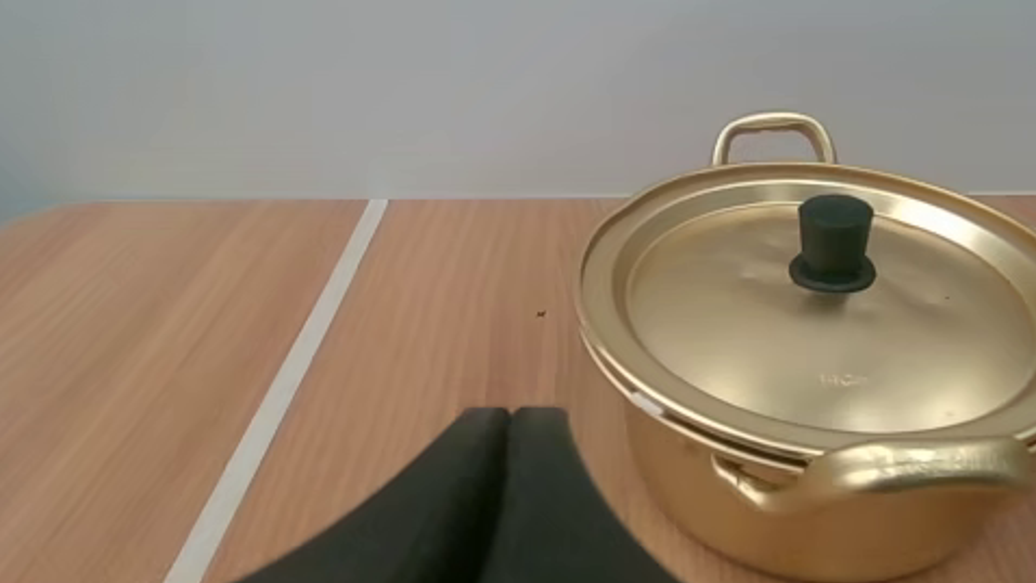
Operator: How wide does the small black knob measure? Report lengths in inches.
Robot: 0.8 in
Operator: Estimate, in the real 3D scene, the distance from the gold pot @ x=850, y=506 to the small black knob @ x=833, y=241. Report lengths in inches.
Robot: 3.2 in
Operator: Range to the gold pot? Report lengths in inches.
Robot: 8.8 in
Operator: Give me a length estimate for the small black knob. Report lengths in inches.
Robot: 1.3 in
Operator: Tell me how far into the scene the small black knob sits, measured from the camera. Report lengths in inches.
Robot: 10.4 in
